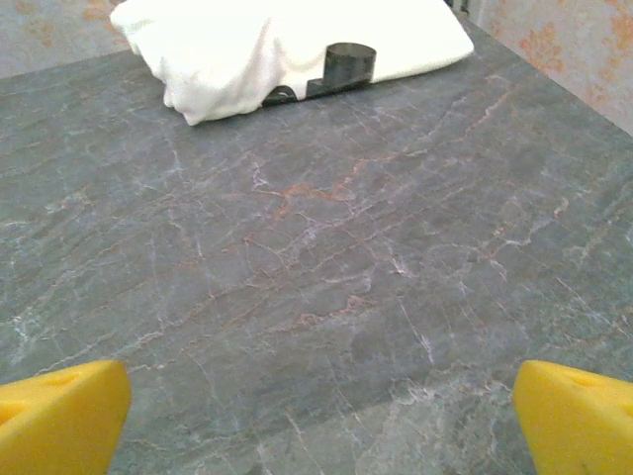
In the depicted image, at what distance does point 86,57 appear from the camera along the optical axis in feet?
1.234

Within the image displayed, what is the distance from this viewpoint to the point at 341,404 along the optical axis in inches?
5.94

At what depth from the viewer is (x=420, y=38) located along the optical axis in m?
0.285

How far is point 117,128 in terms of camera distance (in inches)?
11.50

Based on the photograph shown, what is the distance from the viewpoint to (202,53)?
0.250 m

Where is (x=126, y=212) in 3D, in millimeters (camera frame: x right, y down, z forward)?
(-118, -13, 232)

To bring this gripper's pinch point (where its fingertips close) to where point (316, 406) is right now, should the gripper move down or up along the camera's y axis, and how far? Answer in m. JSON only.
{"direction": "down", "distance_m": 0.032}

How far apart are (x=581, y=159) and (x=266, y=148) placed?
19.1cm

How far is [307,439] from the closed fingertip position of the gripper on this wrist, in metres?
0.066

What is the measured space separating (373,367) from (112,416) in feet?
0.328

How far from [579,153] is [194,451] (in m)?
0.252

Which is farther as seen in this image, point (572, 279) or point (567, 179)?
point (567, 179)

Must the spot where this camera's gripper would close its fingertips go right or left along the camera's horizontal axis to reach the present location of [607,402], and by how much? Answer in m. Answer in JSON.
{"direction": "right", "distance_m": 0.052}

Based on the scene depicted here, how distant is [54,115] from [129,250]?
0.610ft

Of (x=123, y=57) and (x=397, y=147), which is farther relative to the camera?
(x=123, y=57)

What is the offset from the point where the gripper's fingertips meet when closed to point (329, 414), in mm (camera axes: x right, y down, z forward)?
(3, 34, 56)

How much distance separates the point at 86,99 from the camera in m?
0.325

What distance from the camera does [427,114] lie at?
265mm

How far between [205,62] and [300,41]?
2.64 inches

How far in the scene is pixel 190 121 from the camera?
0.892ft

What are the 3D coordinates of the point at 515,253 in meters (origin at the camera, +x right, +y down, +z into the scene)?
(0.095, 0.009, 0.187)

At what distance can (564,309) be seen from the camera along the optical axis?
0.166 metres

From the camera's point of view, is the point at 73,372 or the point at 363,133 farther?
the point at 363,133

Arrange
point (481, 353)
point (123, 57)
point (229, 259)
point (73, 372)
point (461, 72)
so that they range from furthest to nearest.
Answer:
point (123, 57) → point (461, 72) → point (229, 259) → point (481, 353) → point (73, 372)

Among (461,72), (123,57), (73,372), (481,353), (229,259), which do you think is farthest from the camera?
(123,57)

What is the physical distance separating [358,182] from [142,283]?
0.427 feet

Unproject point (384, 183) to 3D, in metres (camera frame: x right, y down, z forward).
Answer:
(0.037, -0.030, 0.226)
